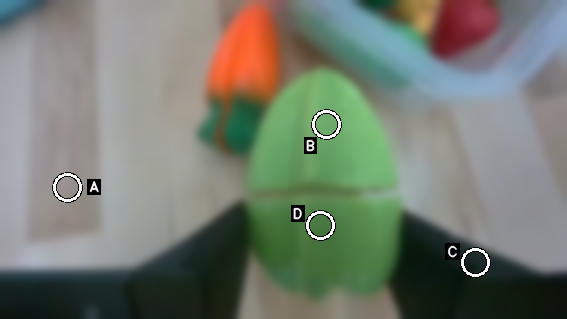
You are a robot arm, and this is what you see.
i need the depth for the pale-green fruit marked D About 8.7 centimeters from the camera.
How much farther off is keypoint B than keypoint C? 3.3 centimeters, approximately.
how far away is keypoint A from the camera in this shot The depth is 17.6 centimeters.
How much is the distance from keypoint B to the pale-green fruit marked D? Just about 3.2 centimeters.
